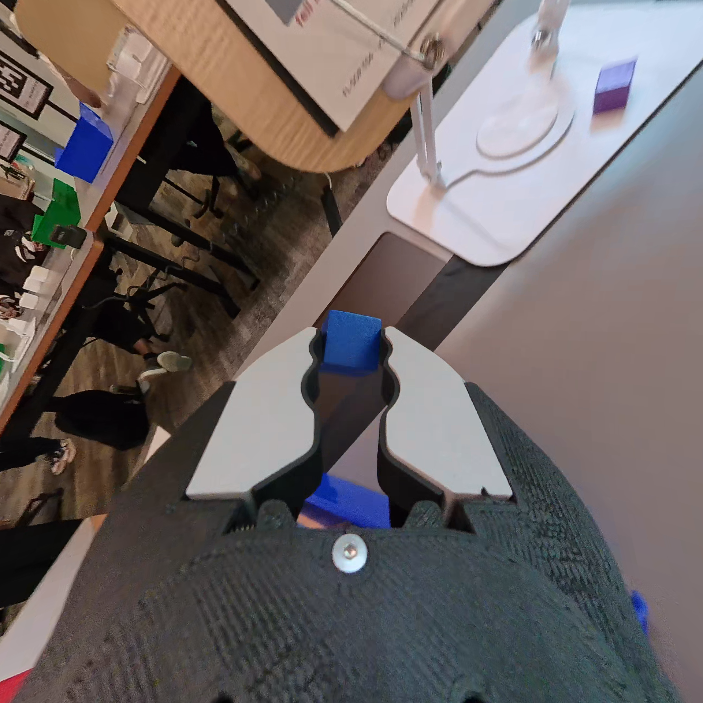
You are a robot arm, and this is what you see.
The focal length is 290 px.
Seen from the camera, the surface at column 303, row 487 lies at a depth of 0.073 m.
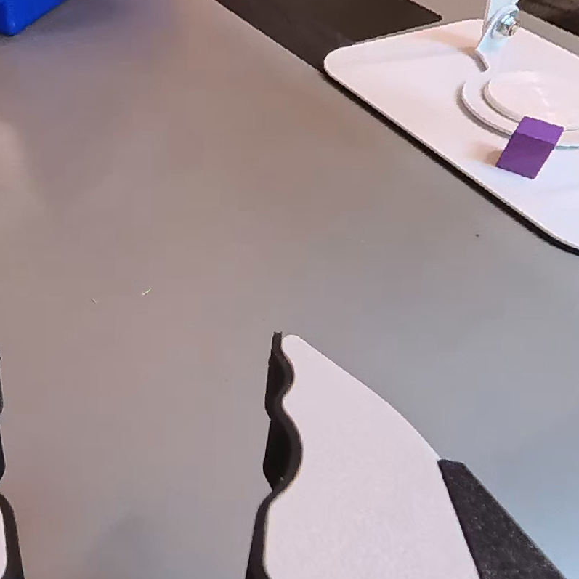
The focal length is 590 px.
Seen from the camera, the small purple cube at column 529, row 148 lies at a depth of 0.355 m.
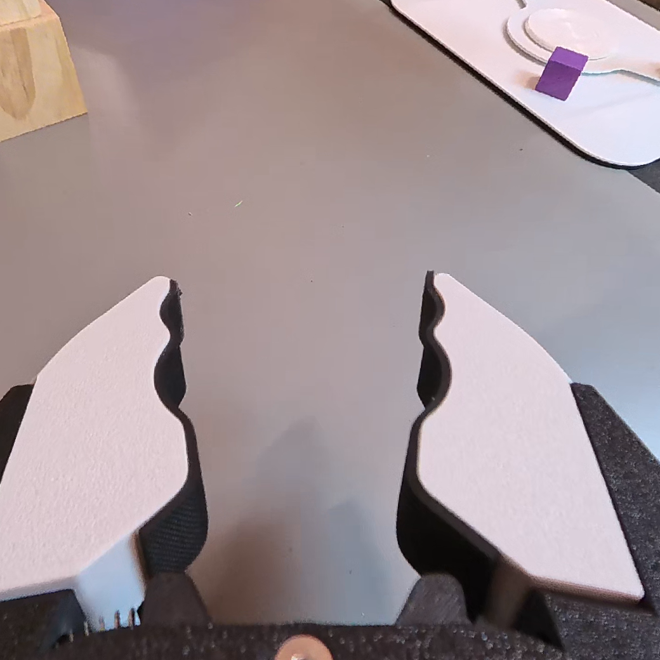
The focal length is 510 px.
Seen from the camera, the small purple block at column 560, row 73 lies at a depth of 0.308 m.
